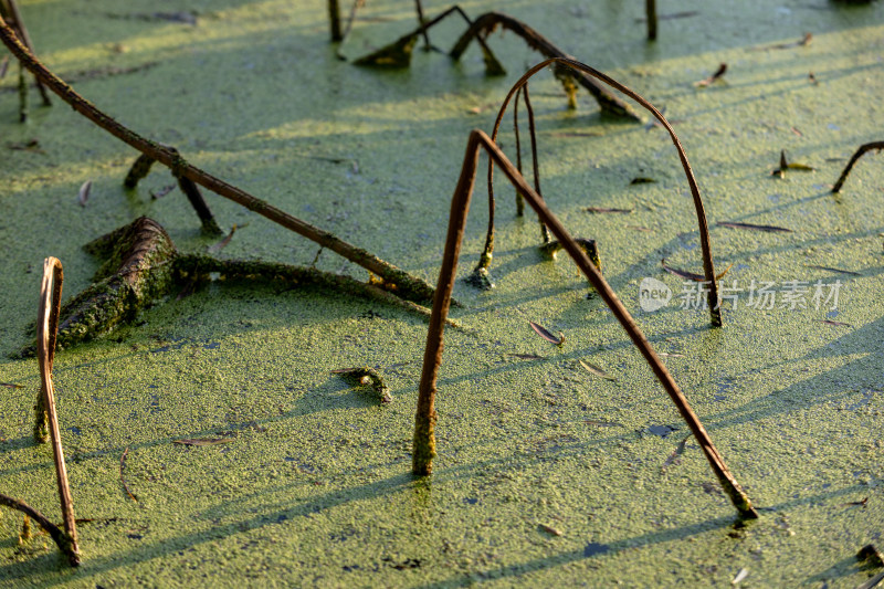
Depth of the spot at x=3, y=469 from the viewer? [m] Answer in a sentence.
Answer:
I'd estimate 1.4 m.
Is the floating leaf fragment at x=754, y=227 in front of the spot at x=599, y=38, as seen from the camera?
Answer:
yes
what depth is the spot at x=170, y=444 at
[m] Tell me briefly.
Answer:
1.4 m or so.
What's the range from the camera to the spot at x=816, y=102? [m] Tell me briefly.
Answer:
About 2.2 m from the camera.
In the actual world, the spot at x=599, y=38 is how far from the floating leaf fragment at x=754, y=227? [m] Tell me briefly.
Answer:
Approximately 0.7 m.
